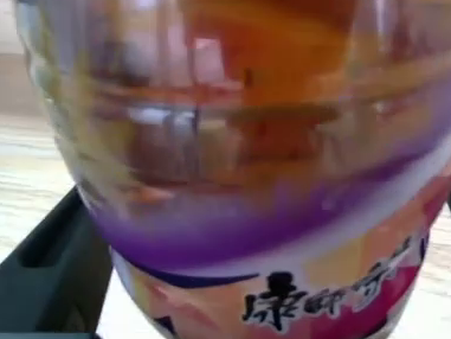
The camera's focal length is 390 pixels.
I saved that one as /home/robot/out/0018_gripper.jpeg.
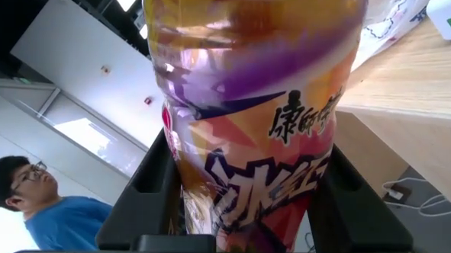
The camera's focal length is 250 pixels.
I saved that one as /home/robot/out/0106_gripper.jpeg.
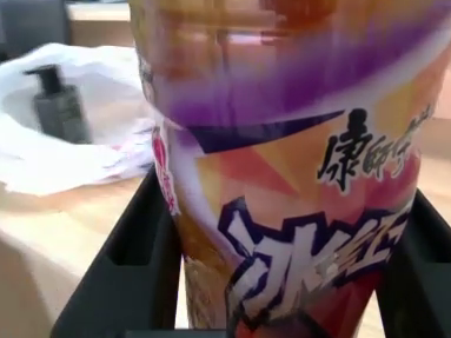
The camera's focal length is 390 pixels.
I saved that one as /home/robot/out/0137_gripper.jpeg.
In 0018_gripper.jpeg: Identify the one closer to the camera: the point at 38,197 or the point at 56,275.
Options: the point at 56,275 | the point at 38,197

the point at 56,275

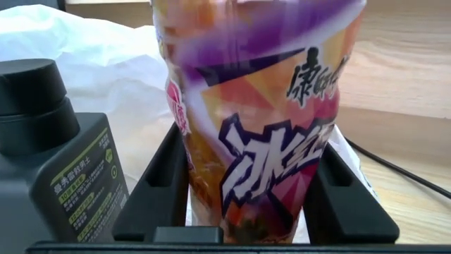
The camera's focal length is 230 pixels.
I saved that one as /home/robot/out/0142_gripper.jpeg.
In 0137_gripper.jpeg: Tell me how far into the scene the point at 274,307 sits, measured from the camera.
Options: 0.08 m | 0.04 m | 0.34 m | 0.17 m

0.08 m

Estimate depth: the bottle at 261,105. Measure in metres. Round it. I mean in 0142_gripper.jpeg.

0.06 m

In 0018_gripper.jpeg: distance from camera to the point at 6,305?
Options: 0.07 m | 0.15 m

0.07 m

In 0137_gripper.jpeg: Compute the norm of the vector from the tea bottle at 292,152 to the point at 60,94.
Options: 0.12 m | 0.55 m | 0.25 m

0.55 m

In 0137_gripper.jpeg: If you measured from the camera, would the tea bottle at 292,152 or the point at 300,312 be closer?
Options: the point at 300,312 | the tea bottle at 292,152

the tea bottle at 292,152

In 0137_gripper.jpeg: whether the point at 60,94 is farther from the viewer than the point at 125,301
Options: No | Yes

Yes

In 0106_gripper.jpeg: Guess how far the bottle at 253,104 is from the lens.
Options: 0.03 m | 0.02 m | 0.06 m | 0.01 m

0.06 m

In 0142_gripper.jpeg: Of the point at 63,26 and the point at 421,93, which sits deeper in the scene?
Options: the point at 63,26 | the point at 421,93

the point at 421,93

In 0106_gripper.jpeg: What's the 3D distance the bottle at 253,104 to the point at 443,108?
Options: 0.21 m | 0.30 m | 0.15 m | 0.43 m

0.30 m

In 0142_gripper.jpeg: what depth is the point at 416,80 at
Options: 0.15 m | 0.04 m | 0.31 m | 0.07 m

0.31 m

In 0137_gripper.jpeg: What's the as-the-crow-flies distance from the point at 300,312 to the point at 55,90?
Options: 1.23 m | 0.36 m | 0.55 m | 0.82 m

0.55 m

